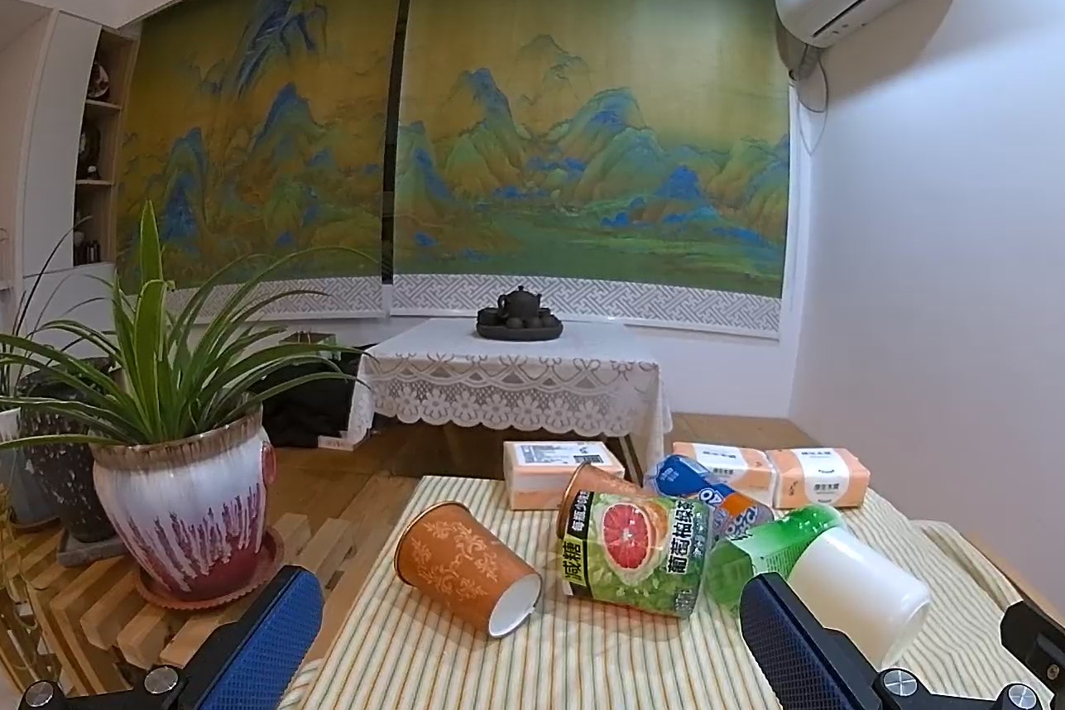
Would a gripper starting at the right edge of the image have less or more risk of hitting the potted plant than one at the left edge? less
Someone meant to say 'the left one' of the orange patterned cup and the potted plant, as the camera sees them, but said 'the right one' by mistake. Which did they intend, the orange patterned cup or the potted plant? the potted plant
